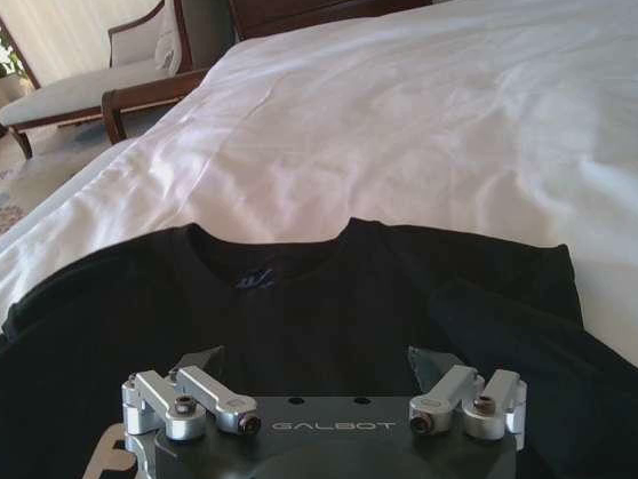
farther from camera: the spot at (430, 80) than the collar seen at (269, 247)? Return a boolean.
true
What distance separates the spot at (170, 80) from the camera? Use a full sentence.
From the lens, the spot at (170, 80) is about 1411 mm away.
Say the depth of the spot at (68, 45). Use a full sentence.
From where the picture was taken, the spot at (68, 45) is about 3522 mm away.
